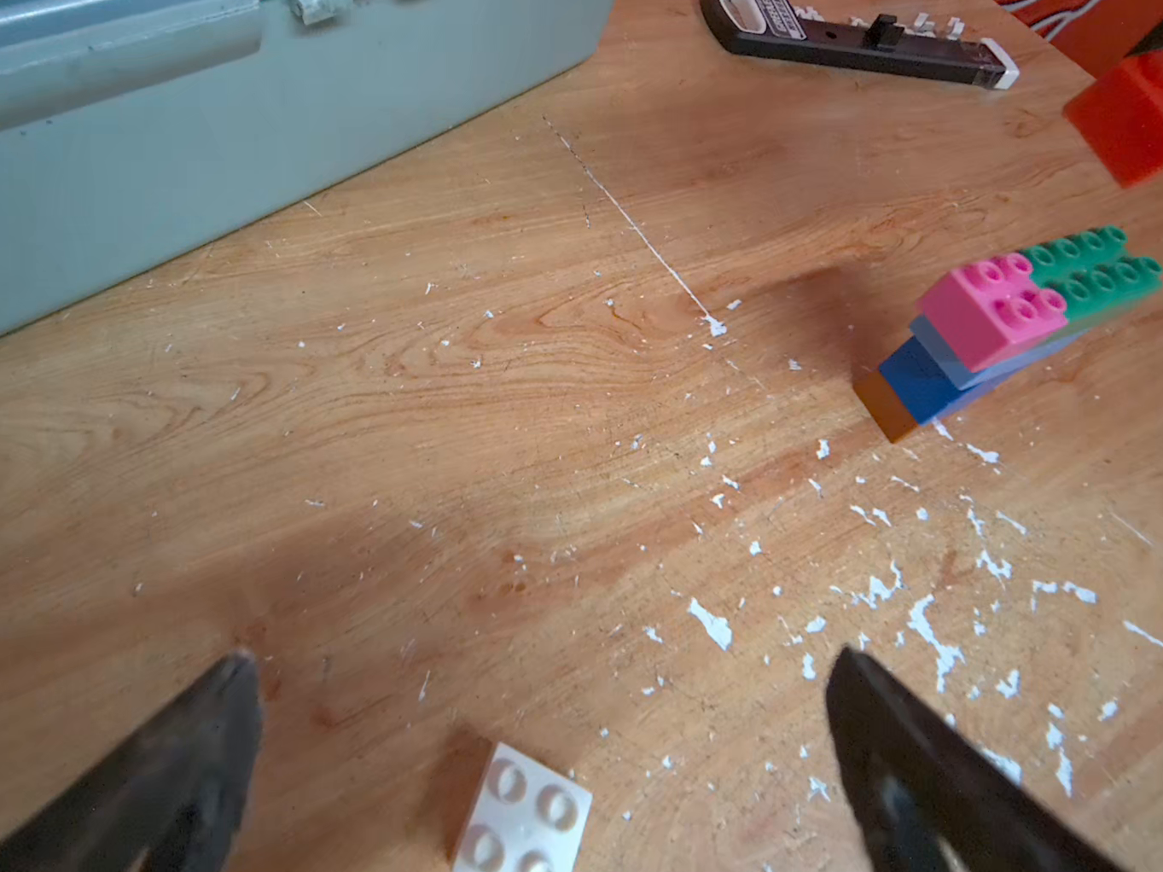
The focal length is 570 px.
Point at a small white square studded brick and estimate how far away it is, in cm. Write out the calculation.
Pixel: (523, 813)
Endpoints: (471, 809), (579, 849)
Apparent span = sqrt((579 - 471)**2 + (849 - 809)**2) = 115 px
True span ~ 3.3 cm
Depth = focal length * true span / apparent span = 570 * 3.3 / 115 = 16.4 cm
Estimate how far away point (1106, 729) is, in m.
0.23
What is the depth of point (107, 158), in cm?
20.8
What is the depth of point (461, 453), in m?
0.24
